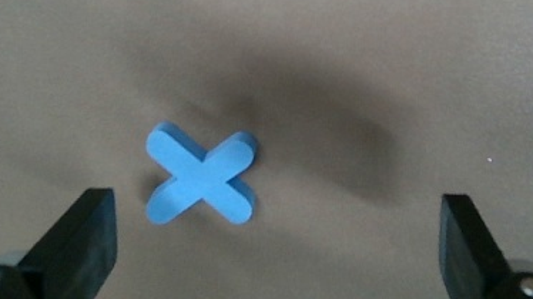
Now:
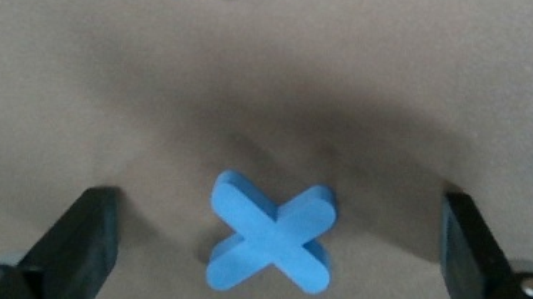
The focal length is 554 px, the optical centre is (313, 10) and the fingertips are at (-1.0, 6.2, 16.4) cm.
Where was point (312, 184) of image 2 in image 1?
[236, 130]
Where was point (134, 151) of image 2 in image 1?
[81, 107]
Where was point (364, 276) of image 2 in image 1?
[285, 209]
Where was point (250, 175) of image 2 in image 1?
[181, 125]
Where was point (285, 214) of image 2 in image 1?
[211, 155]
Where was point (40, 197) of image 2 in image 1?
[6, 152]
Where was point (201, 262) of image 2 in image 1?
[141, 201]
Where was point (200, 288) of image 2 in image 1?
[141, 222]
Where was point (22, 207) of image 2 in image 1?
out of view
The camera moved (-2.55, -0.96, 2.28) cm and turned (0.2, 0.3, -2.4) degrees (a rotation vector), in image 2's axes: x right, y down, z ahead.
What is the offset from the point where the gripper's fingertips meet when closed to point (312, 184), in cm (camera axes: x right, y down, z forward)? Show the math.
In image 1: (236, 130)
Lens distortion: small
Corrected for the turn = (236, 130) rotated by (-0.2, -0.3, 2.4) degrees = (228, 129)
Parallax in x = 228 - 312 = -84 px
Pixels from centre = 228 - 313 = -85 px
Depth = (focal length × move right - pixels from centre × move ahead) / parallax = (554 × (-2.55) - (-85) × 2.28) / (-84) = (-1412.7 - (-193.8)) / (-84) = -1218.9 / (-84) = 14.5 cm
Right of the camera = (x - centre x) × depth / focal length = (312 - 313) × 14.5 / 554 = 0.0 cm
Down from the camera = (y - centre y) × depth / focal length = (184 - 10) × 14.5 / 554 = 4.6 cm
Offset = (right, down, depth) - fingertips = (0.0, 4.6, 14.5) - (-1.0, 6.2, 16.4) = (1.0, -1.6, -1.9) cm
Between the fingers? maybe
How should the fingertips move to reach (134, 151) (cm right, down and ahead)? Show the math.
In image 1: (81, 107)
Lens distortion: small
Corrected for the turn = (81, 107) rotated by (-0.2, -0.3, 2.4) degrees = (74, 99)
Parallax in x = 74 - 134 = -60 px
Pixels from centre = 74 - 313 = -239 px
Depth = (focal length × move right - pixels from centre × move ahead) / parallax = (554 × (-2.55) - (-239) × 2.28) / (-60) = (-1412.7 - (-544.92)) / (-60) = -867.78 / (-60) = 14.5 cm
Right of the camera = (x - centre x) × depth / focal length = (134 - 313) × 14.5 / 554 = -4.7 cm
Down from the camera = (y - centre y) × depth / focal length = (151 - 10) × 14.5 / 554 = 3.7 cm
Offset = (right, down, depth) - fingertips = (-4.7, 3.7, 14.5) - (-1.0, 6.2, 16.4) = (-3.7, -2.5, -1.9) cm
Between the fingers? no
